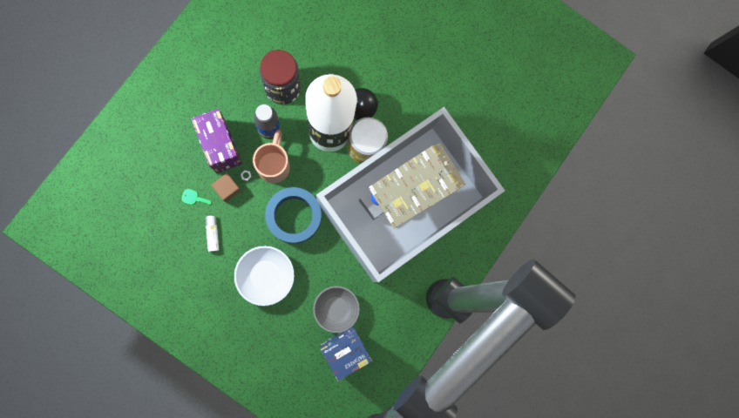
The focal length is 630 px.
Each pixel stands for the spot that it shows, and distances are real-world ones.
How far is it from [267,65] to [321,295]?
0.458 metres

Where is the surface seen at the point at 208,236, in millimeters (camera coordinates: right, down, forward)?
(-320, 55, 1254)

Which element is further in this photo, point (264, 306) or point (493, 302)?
point (264, 306)

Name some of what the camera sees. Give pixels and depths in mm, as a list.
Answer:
- bowl [335,309]: 1272 mm
- key [193,197]: 1277 mm
- ball [365,104]: 1262 mm

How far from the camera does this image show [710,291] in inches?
88.60

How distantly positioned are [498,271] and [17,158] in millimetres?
1687

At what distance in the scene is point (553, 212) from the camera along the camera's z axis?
7.352ft

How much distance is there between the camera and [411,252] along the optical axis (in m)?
1.180

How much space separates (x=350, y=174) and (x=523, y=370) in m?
1.292

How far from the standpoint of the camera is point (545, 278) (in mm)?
757

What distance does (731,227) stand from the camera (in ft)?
7.491

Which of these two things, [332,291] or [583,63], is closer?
[332,291]

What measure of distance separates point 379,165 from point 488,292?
18.87 inches

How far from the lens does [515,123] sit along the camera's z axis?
4.424 feet

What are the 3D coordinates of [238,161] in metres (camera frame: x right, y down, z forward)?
(-0.262, -0.095, 1.259)

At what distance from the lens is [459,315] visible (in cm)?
115.5

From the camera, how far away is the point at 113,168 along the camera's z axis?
127.5 cm

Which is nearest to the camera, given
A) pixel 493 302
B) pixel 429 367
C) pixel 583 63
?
pixel 493 302
